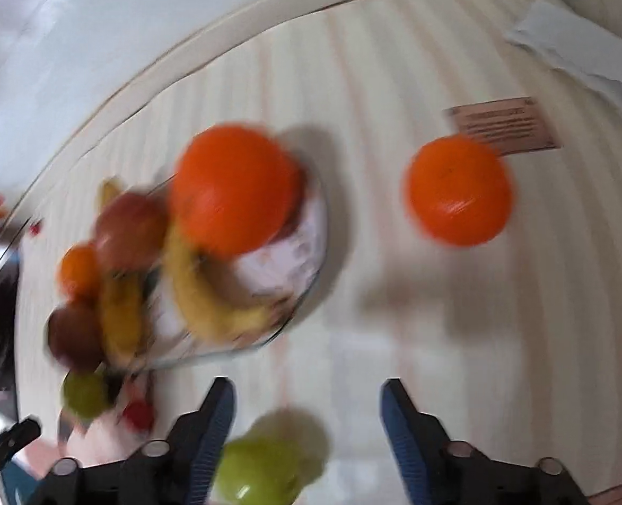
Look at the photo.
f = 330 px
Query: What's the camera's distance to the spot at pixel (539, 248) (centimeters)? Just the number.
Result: 16.5
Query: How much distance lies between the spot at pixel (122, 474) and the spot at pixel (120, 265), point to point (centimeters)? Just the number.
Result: 19.8
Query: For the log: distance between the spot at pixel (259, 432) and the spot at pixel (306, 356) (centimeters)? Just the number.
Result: 6.6
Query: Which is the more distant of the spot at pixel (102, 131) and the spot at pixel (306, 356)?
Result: spot at pixel (102, 131)
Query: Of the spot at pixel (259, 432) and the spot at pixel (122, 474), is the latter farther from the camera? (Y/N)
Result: N
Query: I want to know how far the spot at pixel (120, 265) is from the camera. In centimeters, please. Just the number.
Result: 22.0
